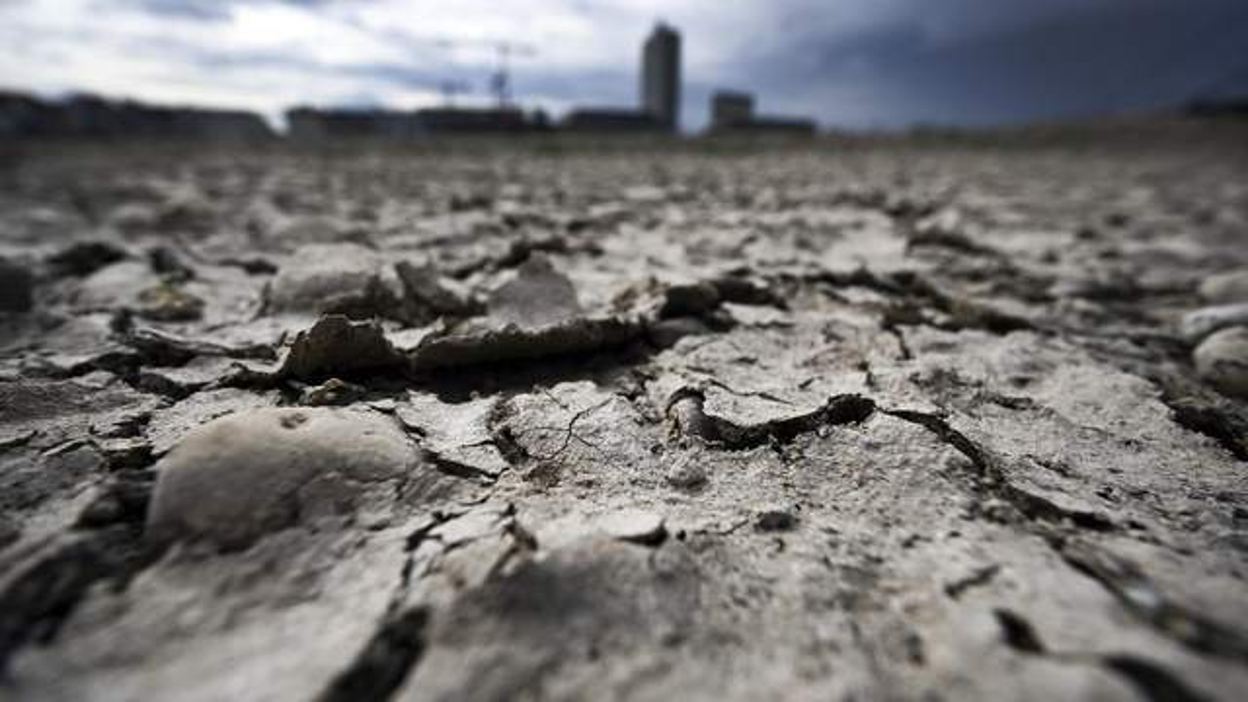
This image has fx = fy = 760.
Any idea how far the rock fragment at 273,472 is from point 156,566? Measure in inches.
The segment joining the rock fragment at 273,472 and point 156,566 has a length of 1.5 in.
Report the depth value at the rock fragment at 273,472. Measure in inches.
The rock fragment at 273,472 lies at roughly 8.0 in from the camera.
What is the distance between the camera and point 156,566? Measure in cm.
Point 156,566 appears at a camera distance of 19.9 cm.
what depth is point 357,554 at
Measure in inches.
Looking through the camera, point 357,554 is about 7.9 in away.
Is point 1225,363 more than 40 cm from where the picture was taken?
nope
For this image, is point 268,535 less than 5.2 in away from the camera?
nope
